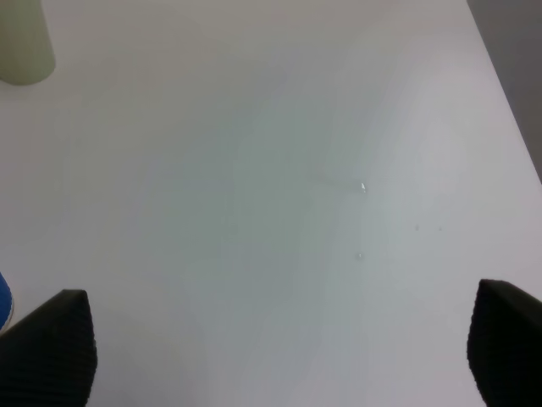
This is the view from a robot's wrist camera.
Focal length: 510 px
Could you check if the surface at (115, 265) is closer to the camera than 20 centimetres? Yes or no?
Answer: No
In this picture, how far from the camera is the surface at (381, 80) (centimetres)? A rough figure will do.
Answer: 53 centimetres
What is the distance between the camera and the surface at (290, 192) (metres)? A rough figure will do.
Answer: 0.43 metres
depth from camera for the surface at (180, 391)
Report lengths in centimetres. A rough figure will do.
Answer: 32 centimetres
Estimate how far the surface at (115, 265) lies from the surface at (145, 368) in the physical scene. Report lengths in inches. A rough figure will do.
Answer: 3 inches
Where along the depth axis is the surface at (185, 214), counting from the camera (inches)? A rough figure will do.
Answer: 16 inches
